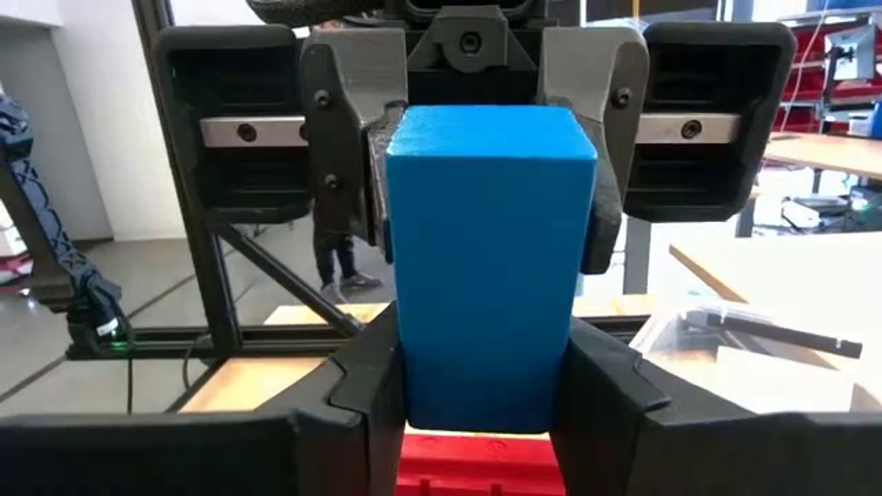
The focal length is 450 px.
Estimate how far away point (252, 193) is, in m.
0.165
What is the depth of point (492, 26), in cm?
14.3
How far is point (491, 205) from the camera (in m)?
0.069
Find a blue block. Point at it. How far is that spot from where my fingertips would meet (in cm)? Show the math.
Where the fingertips would meet: pixel (481, 320), depth ≈ 10.9 cm
Blue block: pixel (488, 164), depth ≈ 6.6 cm
Ahead = object depth − fingertip depth = 6.6 − 10.9 = -4.3 cm
Right of the fingertips ≈ -0.3 cm
Down from the fingertips ≈ -3.0 cm
Distance = √(ahead² + right² + down²) = √((-4.3)² + (-0.3)² + (-3.0)²) = 5.3 cm
